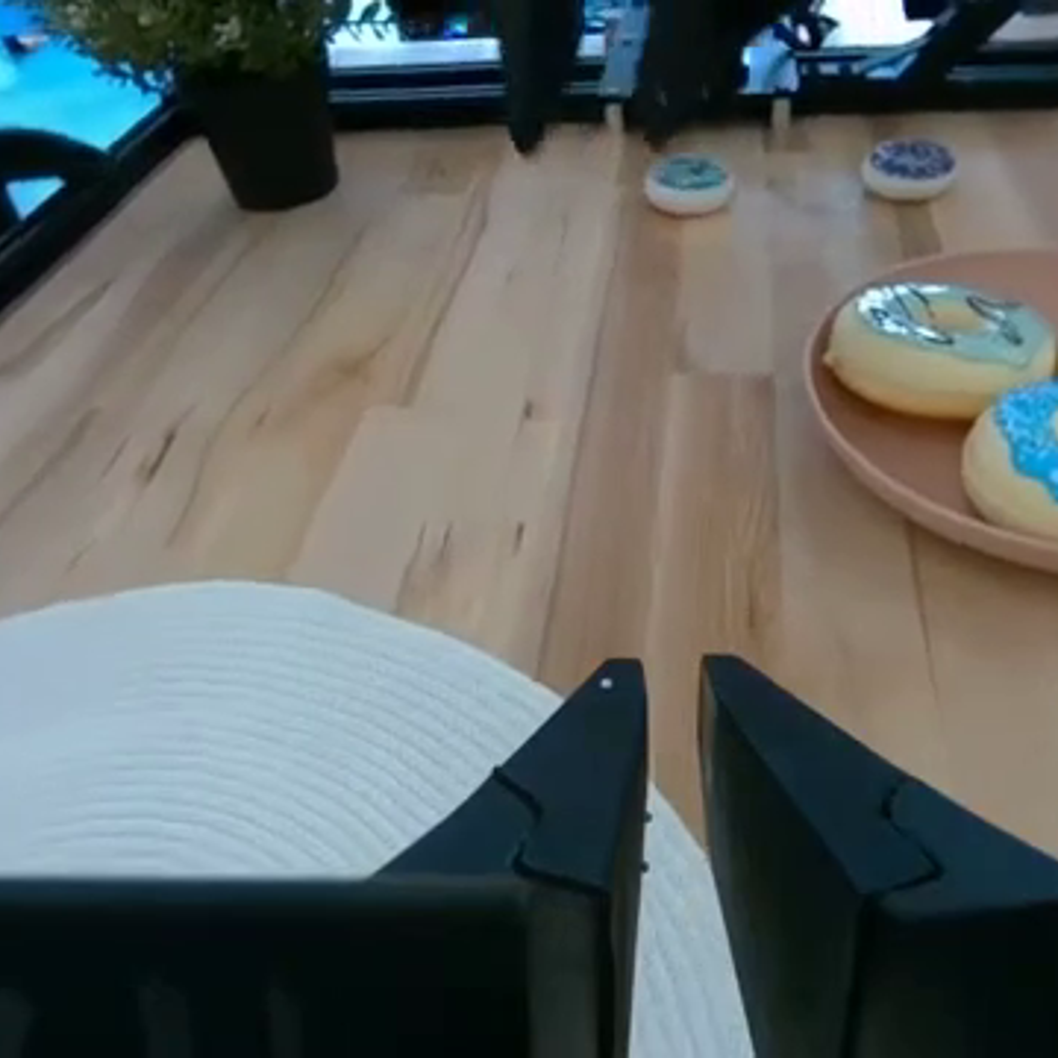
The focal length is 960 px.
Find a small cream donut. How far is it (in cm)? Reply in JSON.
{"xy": [933, 342], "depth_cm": 34.3}
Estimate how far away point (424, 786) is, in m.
0.270
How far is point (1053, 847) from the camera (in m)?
0.246
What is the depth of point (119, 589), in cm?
34.0
